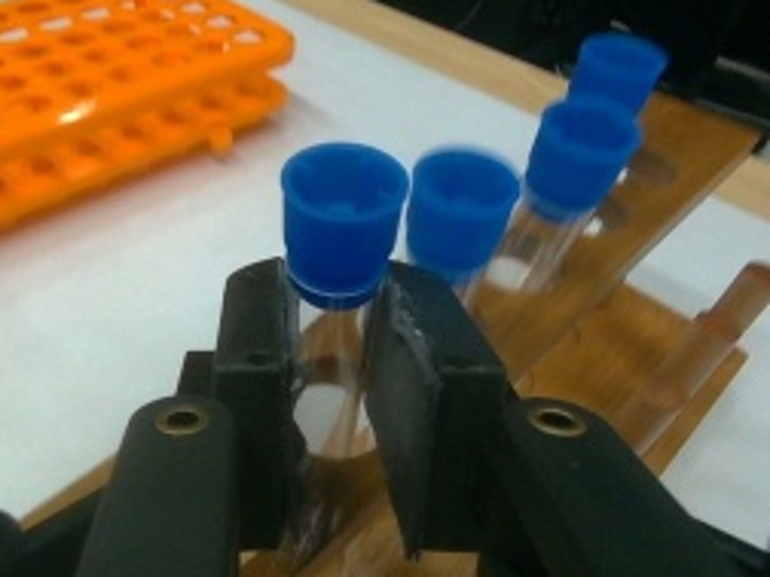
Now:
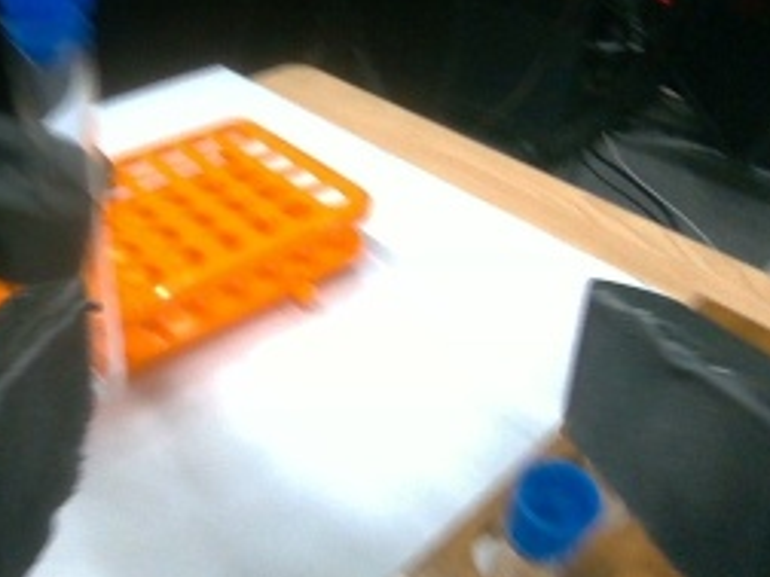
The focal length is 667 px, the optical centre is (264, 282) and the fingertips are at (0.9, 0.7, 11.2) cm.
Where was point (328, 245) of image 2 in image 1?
[246, 93]
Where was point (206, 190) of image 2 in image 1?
[109, 30]
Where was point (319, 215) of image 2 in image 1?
[230, 52]
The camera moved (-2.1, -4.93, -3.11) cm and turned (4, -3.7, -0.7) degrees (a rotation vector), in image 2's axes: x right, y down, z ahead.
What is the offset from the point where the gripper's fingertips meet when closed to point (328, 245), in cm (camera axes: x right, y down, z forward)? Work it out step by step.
Same point in image 1: (246, 93)
Lens distortion: small
Corrected for the turn = (246, 93) rotated by (-4, 3.7, 0.7) degrees = (291, 142)
Shift in y = 142 - 245 = -103 px
Pixels from centre = 142 - 282 = -140 px
Depth = (focal length · move down - pixels from centre · move ahead) / shift = (667 · (-4.93) - (-140) · (-3.11)) / (-103) = (-3288.31 - 435.4) / (-103) = -3723.71 / (-103) = 36.2 cm
Right of the camera = (x - centre x) · depth / focal length = (328 - 264) · 36.2 / 667 = 3.5 cm
Down from the camera = (y - centre y) · depth / focal length = (245 - 282) · 36.2 / 667 = -2.0 cm
Offset = (right, down, depth) - fingertips = (3.5, -2.0, 36.2) - (0.9, 0.7, 11.2) = (2.6, -2.7, 25.0) cm
Between the fingers? no
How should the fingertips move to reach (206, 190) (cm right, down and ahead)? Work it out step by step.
Same point in image 1: (109, 30)
Lens distortion: small
Corrected for the turn = (109, 30) rotated by (-4, 3.7, 0.7) degrees = (160, 83)
Shift in y = 83 - 190 = -107 px
Pixels from centre = 83 - 282 = -199 px
Depth = (focal length · move down - pixels from centre · move ahead) / shift = (667 · (-4.93) - (-199) · (-3.11)) / (-107) = (-3288.31 - 618.89) / (-107) = -3907.2 / (-107) = 36.5 cm
Right of the camera = (x - centre x) · depth / focal length = (206 - 264) · 36.5 / 667 = -3.2 cm
Down from the camera = (y - centre y) · depth / focal length = (190 - 282) · 36.5 / 667 = -5.0 cm
Offset = (right, down, depth) - fingertips = (-3.2, -5.0, 36.5) - (0.9, 0.7, 11.2) = (-4.1, -5.7, 25.3) cm
Between the fingers? no
